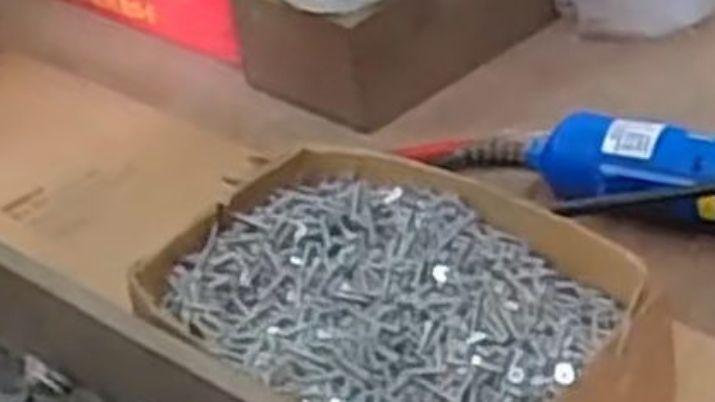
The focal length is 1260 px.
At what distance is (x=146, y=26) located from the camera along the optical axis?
2.512 feet

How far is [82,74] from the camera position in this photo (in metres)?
0.715

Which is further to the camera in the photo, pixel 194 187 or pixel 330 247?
pixel 194 187

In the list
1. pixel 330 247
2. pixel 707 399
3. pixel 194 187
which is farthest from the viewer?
pixel 194 187

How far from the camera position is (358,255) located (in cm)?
47.1

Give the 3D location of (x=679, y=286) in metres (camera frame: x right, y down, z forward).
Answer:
(0.126, 0.033, 0.490)

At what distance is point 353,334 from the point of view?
439 mm

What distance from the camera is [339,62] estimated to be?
2.032 feet

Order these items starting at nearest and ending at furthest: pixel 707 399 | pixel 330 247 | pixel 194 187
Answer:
pixel 707 399 → pixel 330 247 → pixel 194 187

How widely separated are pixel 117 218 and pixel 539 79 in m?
0.227

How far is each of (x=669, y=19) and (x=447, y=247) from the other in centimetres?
28.4

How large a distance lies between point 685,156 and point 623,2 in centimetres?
17.6

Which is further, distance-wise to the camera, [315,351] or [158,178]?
[158,178]

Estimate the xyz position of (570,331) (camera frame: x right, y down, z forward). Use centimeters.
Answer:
(7.0, 4.2, 41.2)

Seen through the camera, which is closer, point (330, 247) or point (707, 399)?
point (707, 399)

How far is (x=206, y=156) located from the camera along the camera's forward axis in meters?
0.612

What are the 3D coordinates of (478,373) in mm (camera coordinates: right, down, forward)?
(39, 55, 409)

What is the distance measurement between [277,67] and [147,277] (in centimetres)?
22.5

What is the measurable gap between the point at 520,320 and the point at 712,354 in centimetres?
8.3

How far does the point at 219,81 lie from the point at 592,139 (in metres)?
0.256

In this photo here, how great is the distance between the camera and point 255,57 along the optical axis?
26.47 inches

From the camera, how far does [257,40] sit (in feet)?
2.174

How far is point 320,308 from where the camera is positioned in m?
0.456
